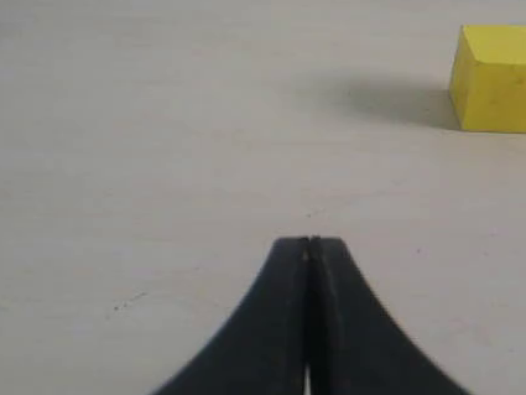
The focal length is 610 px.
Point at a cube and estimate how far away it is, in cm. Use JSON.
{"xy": [505, 79], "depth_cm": 42.7}
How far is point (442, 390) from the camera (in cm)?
6.9
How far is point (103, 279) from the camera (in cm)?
33.6
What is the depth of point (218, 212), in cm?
38.0
